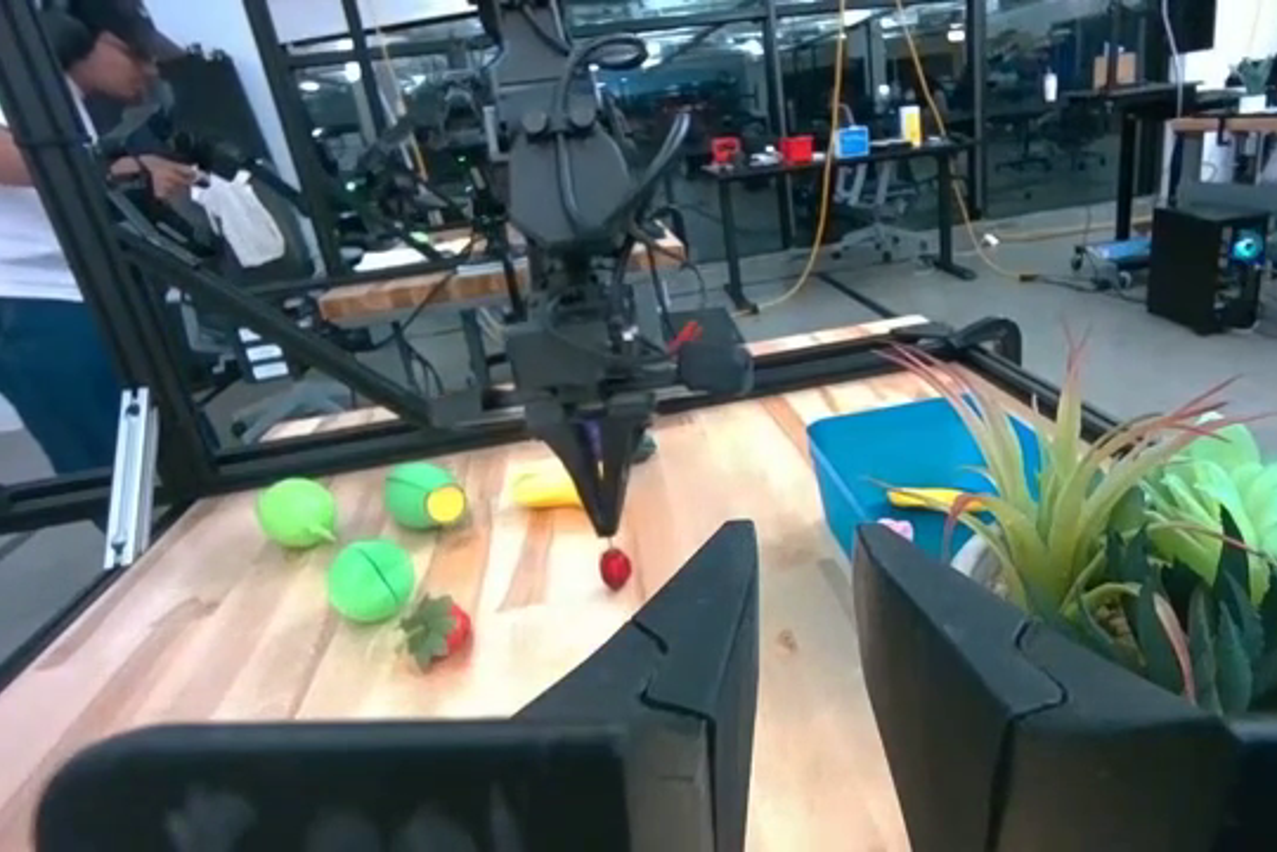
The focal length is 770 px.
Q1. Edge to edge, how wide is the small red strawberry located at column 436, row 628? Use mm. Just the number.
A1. 35

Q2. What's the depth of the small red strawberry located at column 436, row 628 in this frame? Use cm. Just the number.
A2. 42.2

